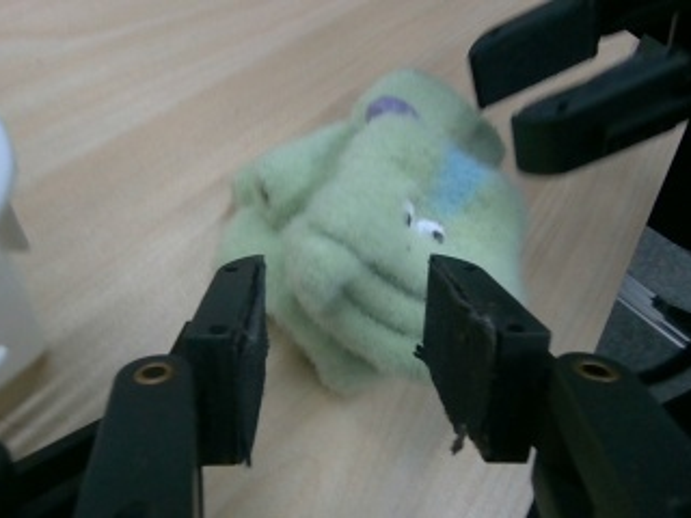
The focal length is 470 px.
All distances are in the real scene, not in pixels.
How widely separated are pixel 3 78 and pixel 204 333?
161 mm

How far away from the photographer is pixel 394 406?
0.505ft

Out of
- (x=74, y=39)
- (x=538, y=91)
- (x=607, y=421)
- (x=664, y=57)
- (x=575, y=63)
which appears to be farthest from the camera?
(x=538, y=91)

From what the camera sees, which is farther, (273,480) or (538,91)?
(538,91)

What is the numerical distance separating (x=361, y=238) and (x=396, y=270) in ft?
0.04

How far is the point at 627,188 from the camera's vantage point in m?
0.26

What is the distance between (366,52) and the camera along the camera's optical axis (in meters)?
0.24

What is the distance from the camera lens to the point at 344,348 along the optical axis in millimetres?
137

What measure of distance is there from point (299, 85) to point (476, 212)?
114 millimetres

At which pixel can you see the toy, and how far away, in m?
[383, 232], 0.127 m

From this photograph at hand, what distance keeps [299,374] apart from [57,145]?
0.382 ft

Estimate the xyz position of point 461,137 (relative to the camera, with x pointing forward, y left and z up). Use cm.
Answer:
(15.6, -3.7, 4.0)

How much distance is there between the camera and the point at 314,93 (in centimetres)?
21.5

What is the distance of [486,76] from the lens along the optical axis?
0.15 meters

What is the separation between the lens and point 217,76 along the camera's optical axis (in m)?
0.20

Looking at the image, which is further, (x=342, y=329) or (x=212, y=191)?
(x=212, y=191)

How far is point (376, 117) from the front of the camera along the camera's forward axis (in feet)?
0.47

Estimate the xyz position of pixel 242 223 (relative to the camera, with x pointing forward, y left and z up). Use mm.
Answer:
(152, 34, 12)
